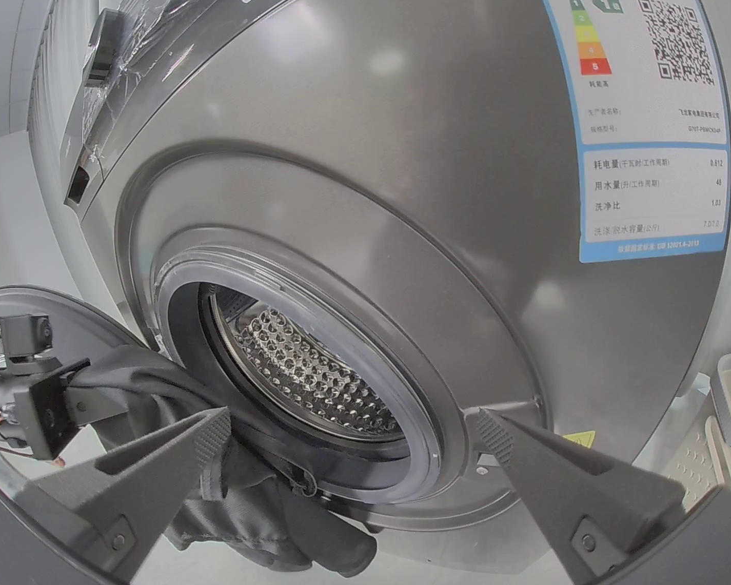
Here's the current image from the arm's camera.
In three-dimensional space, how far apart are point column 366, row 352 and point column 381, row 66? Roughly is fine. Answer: approximately 5 in
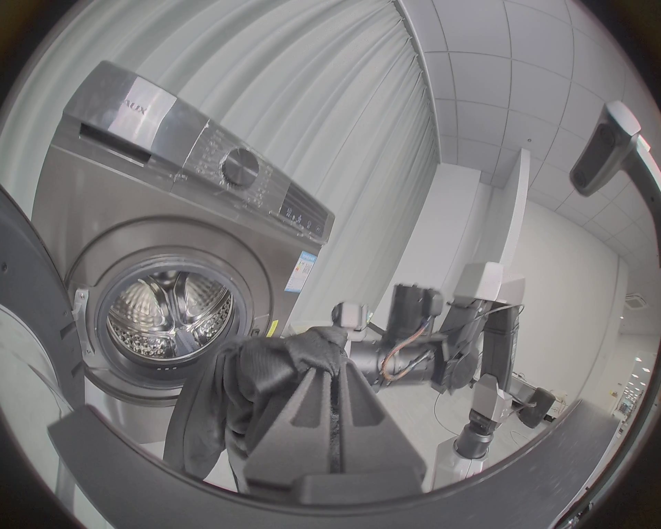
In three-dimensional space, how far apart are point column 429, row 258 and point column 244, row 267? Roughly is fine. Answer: approximately 101 in
